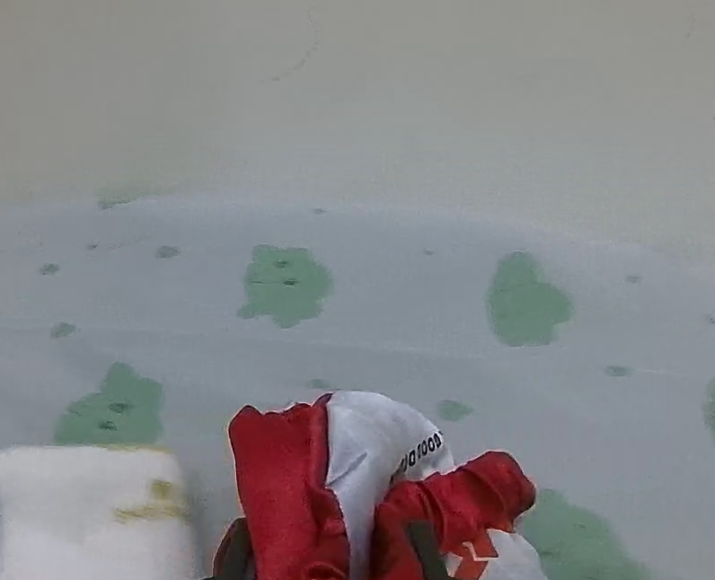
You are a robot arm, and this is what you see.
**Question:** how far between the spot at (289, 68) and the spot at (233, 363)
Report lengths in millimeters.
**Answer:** 176 millimeters

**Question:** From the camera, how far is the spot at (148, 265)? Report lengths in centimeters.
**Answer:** 29.2 centimeters

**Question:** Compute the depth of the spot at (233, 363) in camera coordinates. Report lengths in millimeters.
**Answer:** 231 millimeters

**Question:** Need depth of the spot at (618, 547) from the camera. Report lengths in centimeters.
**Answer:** 16.0 centimeters

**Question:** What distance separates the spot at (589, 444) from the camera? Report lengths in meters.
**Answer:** 0.201 meters

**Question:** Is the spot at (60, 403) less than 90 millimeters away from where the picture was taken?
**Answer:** No

